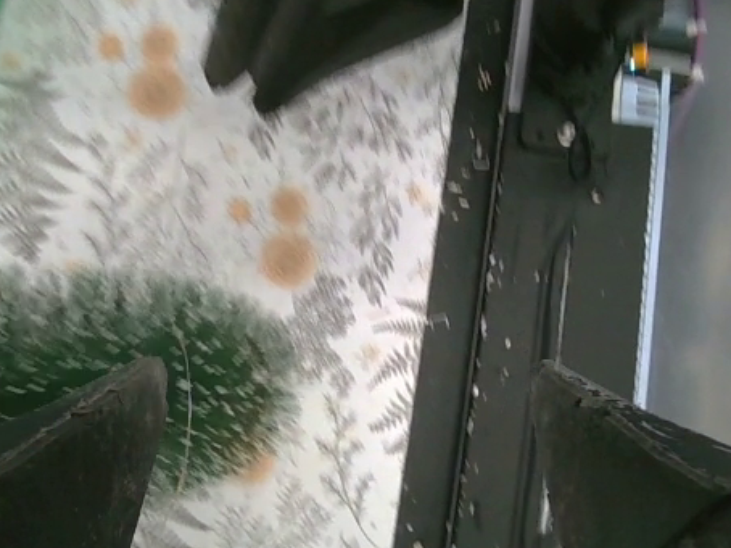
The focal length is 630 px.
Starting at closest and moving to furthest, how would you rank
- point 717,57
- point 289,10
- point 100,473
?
point 100,473, point 289,10, point 717,57

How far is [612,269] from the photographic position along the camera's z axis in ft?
1.59

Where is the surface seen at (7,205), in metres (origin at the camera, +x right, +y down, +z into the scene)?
(-0.275, -0.053, 0.475)

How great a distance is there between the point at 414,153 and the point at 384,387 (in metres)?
0.18

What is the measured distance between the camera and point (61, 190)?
1.572 ft

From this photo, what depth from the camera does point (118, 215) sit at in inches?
18.80

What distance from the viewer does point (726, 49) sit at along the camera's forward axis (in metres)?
0.53

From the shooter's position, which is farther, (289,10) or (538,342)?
(538,342)

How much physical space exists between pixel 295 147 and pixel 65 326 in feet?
0.72

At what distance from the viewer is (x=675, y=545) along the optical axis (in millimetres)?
82

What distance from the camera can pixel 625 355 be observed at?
0.47 m

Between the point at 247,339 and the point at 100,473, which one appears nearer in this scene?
the point at 100,473

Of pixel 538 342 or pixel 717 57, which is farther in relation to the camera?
pixel 717 57

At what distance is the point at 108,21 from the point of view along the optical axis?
1.668ft

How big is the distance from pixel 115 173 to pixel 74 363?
0.486 ft

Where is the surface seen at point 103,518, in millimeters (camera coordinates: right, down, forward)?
(-48, 44, 111)

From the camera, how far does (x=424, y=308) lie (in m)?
0.48

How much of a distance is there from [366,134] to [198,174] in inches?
5.30

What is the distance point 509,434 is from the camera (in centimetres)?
45.9

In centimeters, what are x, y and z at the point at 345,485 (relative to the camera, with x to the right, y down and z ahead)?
(-1.5, 15.3, 44.7)

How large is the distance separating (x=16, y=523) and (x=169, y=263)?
0.41m

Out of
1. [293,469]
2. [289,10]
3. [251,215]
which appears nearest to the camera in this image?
[289,10]

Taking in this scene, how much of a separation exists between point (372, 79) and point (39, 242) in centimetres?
28.8
